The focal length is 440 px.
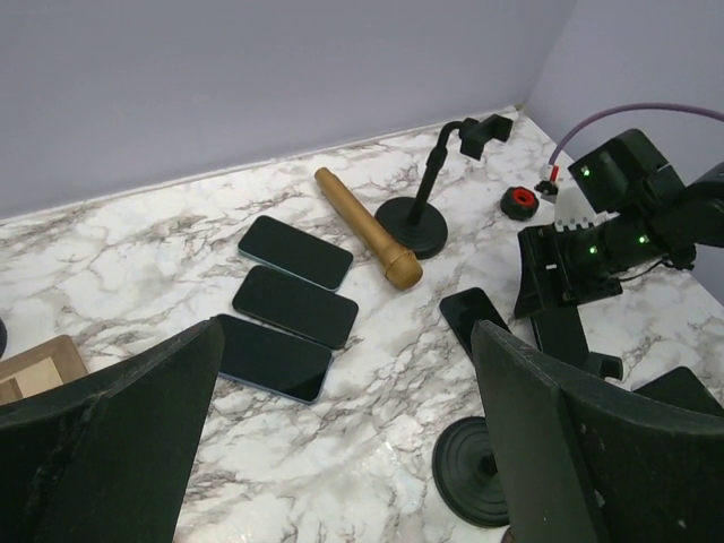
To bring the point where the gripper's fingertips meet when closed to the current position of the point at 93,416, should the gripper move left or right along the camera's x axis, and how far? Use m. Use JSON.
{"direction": "left", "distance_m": 0.043}

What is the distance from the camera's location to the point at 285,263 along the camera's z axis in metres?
0.58

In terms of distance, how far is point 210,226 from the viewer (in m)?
0.61

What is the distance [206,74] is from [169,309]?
29.5cm

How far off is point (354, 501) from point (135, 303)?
33.6 cm

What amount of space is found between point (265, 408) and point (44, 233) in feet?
1.20

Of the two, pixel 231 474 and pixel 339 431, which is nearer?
pixel 231 474

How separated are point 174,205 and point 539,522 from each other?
62.2 cm

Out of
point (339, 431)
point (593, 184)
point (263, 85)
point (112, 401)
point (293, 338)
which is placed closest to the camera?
point (112, 401)

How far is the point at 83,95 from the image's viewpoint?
1.632ft

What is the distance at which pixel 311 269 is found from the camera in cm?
58.3

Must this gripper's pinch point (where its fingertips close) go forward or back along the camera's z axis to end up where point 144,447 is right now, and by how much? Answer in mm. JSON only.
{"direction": "back", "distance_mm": 51}

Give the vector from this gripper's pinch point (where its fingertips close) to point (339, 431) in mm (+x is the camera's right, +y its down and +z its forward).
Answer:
(-21, 149, 330)

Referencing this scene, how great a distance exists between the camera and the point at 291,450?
18.10 inches

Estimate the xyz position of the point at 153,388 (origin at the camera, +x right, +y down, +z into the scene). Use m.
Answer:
(-0.050, 0.026, 0.103)

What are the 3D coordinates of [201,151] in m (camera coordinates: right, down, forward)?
(-0.234, -0.181, 0.633)

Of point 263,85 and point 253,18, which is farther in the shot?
point 263,85

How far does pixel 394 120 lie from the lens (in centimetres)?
78.0

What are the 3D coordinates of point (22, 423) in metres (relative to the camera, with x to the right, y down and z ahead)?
(-0.053, 0.023, 0.068)

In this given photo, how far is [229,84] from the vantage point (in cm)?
57.4

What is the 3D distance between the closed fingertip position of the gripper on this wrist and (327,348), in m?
0.38

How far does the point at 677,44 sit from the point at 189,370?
33.30 inches

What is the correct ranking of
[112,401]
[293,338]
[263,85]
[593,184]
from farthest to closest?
[263,85] → [293,338] → [593,184] → [112,401]

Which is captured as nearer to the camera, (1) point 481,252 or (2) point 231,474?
(2) point 231,474

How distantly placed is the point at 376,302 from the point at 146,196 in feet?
1.16

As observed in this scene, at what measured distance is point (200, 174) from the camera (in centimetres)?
65.6

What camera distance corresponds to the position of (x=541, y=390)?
0.305ft
